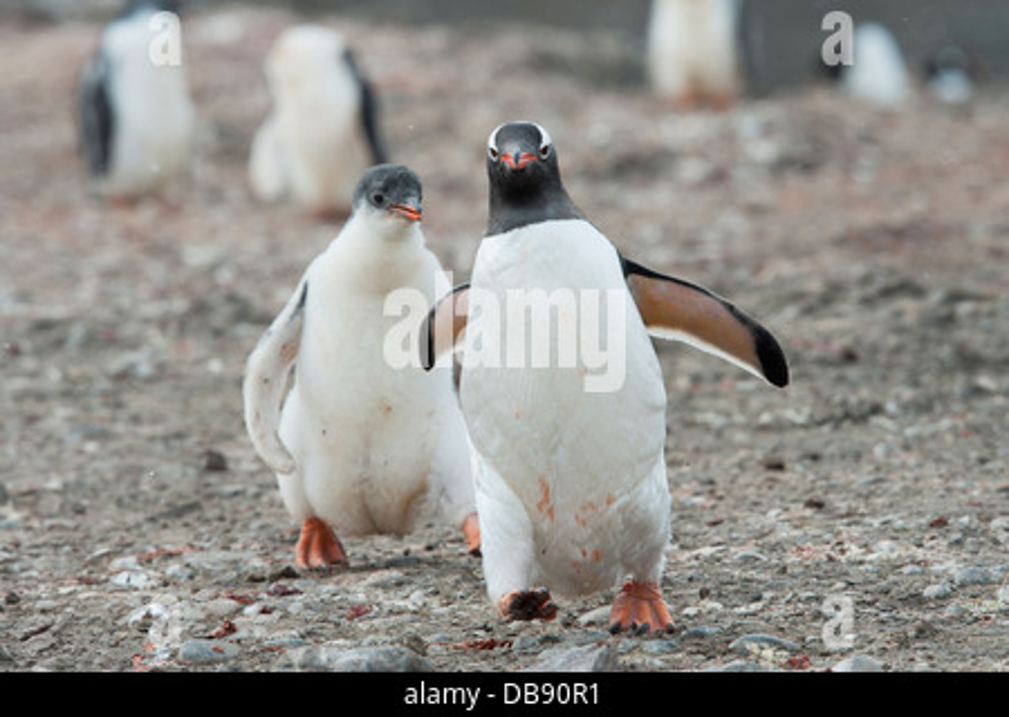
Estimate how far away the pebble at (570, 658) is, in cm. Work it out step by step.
Edges: (525, 669), (617, 665)
True size ~ 18.9 cm
Size in pixels = sqrt((617 - 525)**2 + (669 - 665)**2) = 92 px
Focal length ~ 3280 px
Depth = focal length * true size / size in pixels = 3280 * 18.9 / 92 = 673.8 cm
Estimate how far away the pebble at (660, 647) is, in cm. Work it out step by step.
Edges: (641, 646), (680, 646)
True size ~ 8.6 cm
Size in pixels = 680 - 641 = 39 px
Depth = focal length * true size / size in pixels = 3280 * 8.6 / 39 = 723.3 cm
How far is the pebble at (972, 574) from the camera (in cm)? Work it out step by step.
Edges: (953, 578), (995, 575)
True size ~ 10.5 cm
Size in pixels = sqrt((995 - 953)**2 + (578 - 575)**2) = 42 px
Depth = focal length * true size / size in pixels = 3280 * 10.5 / 42 = 820.0 cm
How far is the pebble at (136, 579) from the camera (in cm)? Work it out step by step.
Edges: (109, 581), (156, 581)
True size ~ 12.8 cm
Size in pixels = 156 - 109 = 47 px
Depth = focal length * true size / size in pixels = 3280 * 12.8 / 47 = 893.3 cm
